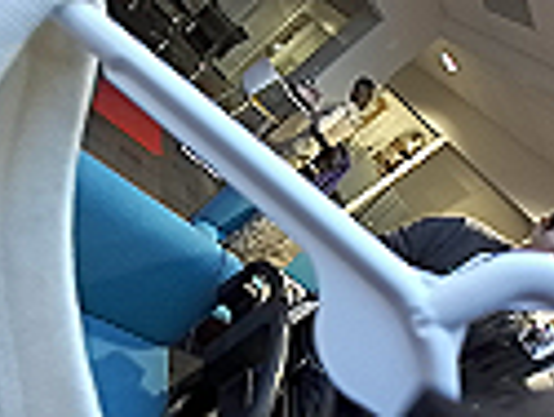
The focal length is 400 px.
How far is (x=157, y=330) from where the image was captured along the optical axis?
1.088 metres

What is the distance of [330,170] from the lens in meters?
3.212

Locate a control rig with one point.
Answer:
(378, 339)

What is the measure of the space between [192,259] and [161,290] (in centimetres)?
11.1

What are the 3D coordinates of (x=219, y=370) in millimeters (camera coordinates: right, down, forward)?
(-129, 364, 888)

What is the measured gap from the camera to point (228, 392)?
879 mm

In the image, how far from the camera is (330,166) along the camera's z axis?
3.208 metres

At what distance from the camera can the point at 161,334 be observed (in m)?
1.099

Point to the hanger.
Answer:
[370, 299]

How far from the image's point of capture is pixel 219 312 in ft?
3.723

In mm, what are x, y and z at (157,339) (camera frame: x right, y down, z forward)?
(-330, 362, 1101)

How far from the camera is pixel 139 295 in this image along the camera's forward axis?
101.9 centimetres

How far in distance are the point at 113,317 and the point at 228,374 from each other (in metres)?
0.347

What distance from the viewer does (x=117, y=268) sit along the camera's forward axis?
3.165 feet
